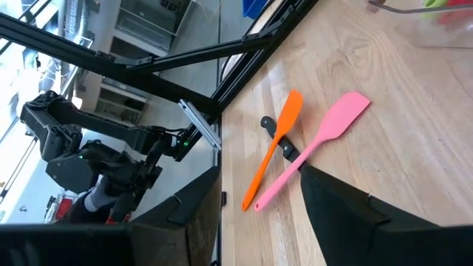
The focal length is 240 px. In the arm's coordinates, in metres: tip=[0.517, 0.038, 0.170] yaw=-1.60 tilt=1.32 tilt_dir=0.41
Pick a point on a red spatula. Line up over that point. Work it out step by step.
Red spatula: at (350, 106)
Going straight down, the gripper lands at: (443, 235)
Offset right in the image ≈ -0.015 m
Offset up in the image ≈ 0.146 m
Image right, in the arm's axes = (cos(yaw), sin(yaw)) = (cos(-1.60), sin(-1.60)) = (-0.029, -1.000)
Image up, in the arm's axes = (-sin(yaw), cos(yaw)) = (1.000, -0.029)
Move = offset right × image right + offset up × image up = -0.015 × (-0.029, -1.000) + 0.146 × (1.000, -0.029) = (0.146, 0.011) m
New position = tip + move = (0.517, 0.038) + (0.146, 0.011) = (0.663, 0.049) m
Length of the move = √(0.146² + 0.011²) = 0.146 m
Lined up to begin with (within 0.02 m)? 0.146 ≥ 0.02, so no
